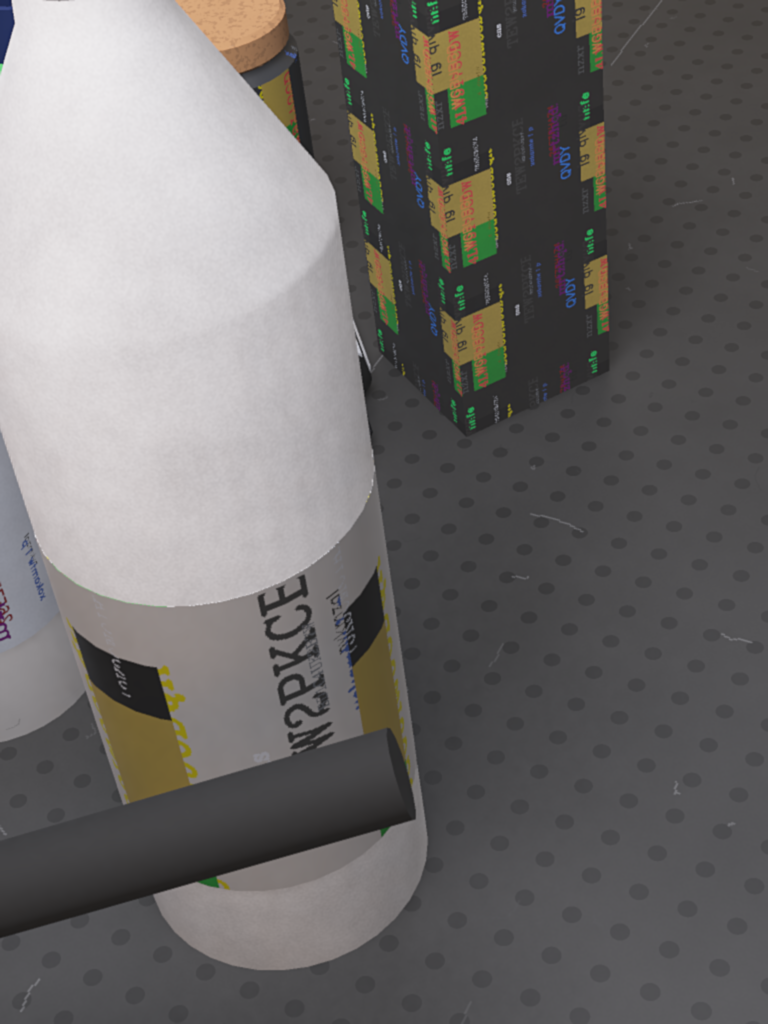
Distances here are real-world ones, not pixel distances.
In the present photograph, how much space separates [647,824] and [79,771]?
0.615 feet

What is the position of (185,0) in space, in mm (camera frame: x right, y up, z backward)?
(-81, 208, -719)

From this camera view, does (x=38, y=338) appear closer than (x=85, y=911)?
Yes

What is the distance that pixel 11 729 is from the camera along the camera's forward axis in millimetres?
598

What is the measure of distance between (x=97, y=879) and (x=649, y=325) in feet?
1.345

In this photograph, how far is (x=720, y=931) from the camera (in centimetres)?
51.7

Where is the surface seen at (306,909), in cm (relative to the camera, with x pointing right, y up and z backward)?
(-2.2, -11.3, -50.5)

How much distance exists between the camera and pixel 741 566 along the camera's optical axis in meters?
0.625

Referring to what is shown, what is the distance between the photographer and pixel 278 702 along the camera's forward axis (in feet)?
1.464

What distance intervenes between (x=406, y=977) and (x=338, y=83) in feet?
1.737

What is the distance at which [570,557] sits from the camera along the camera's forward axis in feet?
2.091

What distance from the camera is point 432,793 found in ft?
1.855

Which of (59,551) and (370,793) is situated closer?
(370,793)

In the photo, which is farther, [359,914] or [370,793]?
[359,914]

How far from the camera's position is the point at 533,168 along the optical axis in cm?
63.1

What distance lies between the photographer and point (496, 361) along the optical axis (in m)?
0.676

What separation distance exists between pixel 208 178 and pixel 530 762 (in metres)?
0.268

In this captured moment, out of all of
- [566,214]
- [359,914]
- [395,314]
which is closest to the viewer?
[359,914]

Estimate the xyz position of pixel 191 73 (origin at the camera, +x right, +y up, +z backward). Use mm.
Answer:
(-39, 90, -362)

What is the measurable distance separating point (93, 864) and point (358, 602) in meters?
0.096

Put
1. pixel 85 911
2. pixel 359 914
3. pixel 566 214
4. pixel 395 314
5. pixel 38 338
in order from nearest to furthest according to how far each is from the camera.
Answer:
1. pixel 38 338
2. pixel 85 911
3. pixel 359 914
4. pixel 566 214
5. pixel 395 314

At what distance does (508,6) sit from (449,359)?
0.464 feet

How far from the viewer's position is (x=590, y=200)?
25.73 inches
